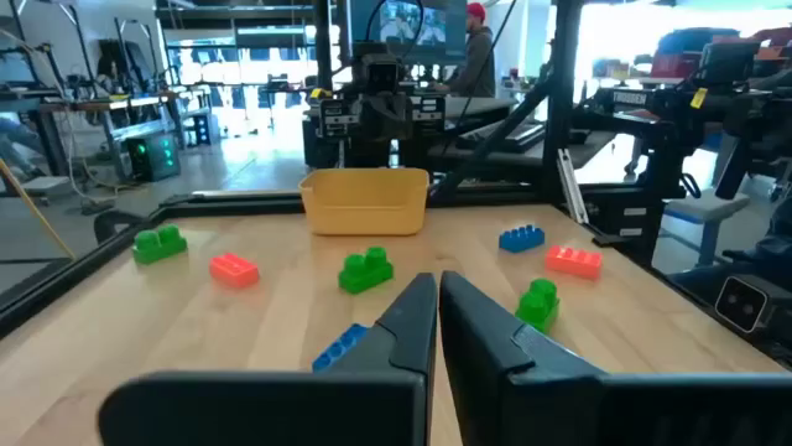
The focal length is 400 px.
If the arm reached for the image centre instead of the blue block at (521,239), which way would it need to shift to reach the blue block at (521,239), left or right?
right
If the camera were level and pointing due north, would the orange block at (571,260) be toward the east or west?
east
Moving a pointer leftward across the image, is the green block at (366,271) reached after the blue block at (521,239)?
yes
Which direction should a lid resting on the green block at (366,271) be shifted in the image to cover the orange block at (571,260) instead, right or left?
right
